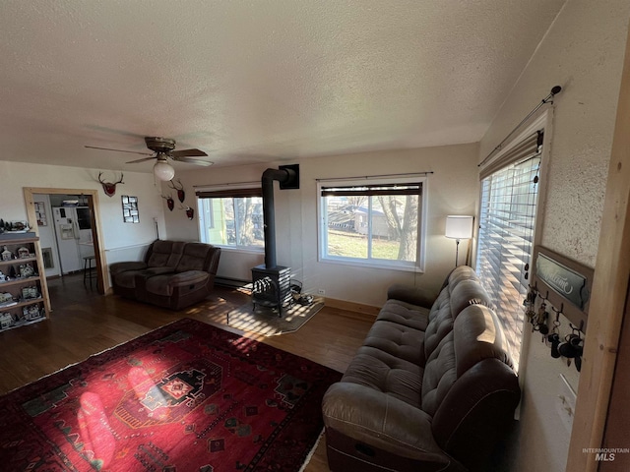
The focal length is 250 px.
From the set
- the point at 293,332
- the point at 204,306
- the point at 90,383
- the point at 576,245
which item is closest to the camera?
the point at 576,245

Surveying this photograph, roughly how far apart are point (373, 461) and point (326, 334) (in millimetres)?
1758

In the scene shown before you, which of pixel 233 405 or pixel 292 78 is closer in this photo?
pixel 292 78

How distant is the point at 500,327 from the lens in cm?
147

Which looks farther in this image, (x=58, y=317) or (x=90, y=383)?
(x=58, y=317)

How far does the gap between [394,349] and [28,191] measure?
534 cm

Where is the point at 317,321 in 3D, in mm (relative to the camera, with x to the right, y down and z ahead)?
(34, 1170, 3400)

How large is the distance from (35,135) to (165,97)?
5.88ft

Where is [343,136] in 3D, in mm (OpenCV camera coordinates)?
(288, -1025, 2539)

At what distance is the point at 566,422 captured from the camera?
29.5 inches

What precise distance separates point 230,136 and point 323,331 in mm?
2484

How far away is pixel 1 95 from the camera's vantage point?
4.83ft

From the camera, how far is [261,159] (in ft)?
12.9

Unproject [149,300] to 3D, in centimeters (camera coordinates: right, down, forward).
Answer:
(-269, 105, 402)

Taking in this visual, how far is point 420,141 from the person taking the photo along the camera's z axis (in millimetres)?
2795

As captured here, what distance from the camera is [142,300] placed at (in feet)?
13.5

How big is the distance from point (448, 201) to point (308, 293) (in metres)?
2.47

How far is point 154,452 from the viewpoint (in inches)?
64.4

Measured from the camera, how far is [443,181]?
3035 millimetres

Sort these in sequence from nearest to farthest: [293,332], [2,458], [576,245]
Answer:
[576,245] < [2,458] < [293,332]

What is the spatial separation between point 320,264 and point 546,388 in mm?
3161

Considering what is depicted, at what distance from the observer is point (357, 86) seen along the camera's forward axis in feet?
4.77

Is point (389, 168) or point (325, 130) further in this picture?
point (389, 168)
